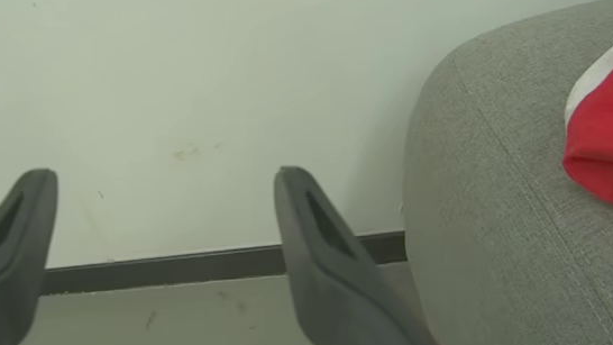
The spot at (589,16) is how far from the spot at (292,88)? I need it in centimetres.
Answer:
~26.2cm.
Can you tell if the spot at (292,88) is closer to the camera than the spot at (589,16)?
Answer:
Nope.
What distance is the spot at (20,20) from the camera at? I need it in centimetres.
Answer:
~53.1cm.
What depth does the camera see the spot at (126,84) at? I need it in centimetres.
Answer:
~58.0cm.
